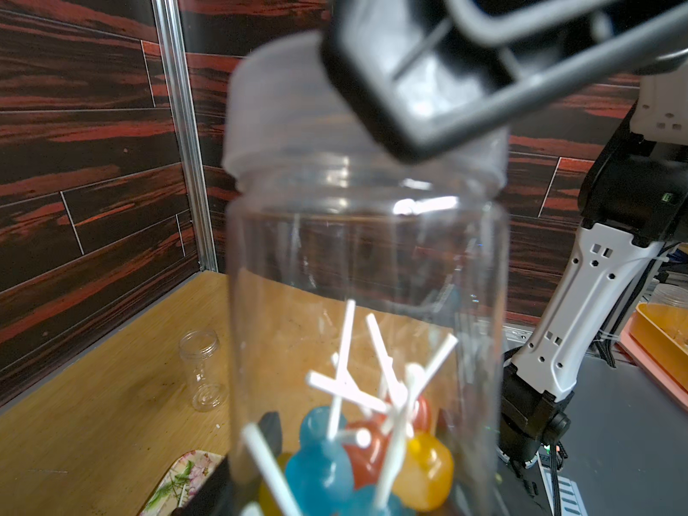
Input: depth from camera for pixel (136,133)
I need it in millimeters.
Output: About 610 millimeters.
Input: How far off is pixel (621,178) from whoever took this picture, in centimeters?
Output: About 26.3 centimeters.
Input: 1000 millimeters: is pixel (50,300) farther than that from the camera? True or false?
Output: False.
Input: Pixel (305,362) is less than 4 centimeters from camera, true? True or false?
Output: False.
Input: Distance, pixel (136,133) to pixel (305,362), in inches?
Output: About 28.6 inches.
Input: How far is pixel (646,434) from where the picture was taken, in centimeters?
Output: About 45.8 centimeters.
